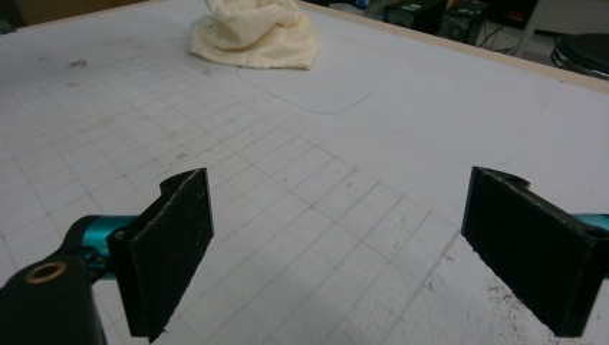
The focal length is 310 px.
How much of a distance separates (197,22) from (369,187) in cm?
33.3

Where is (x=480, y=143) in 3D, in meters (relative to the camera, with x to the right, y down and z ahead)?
(0.141, -0.023, 0.248)

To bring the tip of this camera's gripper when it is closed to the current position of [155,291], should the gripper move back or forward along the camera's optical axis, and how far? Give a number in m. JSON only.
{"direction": "back", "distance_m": 0.045}

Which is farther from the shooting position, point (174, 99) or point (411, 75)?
point (411, 75)

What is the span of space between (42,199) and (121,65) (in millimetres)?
210

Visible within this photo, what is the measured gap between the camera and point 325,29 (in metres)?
0.44

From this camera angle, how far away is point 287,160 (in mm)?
233

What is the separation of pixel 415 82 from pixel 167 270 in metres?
0.31

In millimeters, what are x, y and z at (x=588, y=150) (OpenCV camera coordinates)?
(221, -17, 241)

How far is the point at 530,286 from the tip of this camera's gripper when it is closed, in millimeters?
63

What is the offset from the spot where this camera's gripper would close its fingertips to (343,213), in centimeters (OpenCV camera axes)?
(1.6, 1.9, 8.3)

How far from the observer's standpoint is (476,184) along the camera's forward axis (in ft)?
0.30

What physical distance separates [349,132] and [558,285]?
200 mm

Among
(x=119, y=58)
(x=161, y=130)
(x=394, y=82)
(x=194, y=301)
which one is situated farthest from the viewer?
(x=119, y=58)

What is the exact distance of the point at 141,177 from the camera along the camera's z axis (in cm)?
21.9

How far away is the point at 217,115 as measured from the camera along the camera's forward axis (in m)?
0.28

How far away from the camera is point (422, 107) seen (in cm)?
28.8

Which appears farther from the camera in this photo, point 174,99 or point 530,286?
point 174,99

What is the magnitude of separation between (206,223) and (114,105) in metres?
0.26

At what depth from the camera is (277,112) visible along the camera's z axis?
28.1cm

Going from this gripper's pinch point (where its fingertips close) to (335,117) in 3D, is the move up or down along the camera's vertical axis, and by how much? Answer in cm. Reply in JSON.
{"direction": "up", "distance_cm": 5.5}

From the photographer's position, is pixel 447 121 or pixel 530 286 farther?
pixel 447 121

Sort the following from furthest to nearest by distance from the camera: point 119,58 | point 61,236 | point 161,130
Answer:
point 119,58 > point 161,130 > point 61,236

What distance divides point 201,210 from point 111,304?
100 millimetres

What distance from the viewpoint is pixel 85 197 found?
20.6cm

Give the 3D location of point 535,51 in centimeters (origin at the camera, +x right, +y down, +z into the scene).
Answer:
(136.2, -71.4, 182.7)

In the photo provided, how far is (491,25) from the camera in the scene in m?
1.94
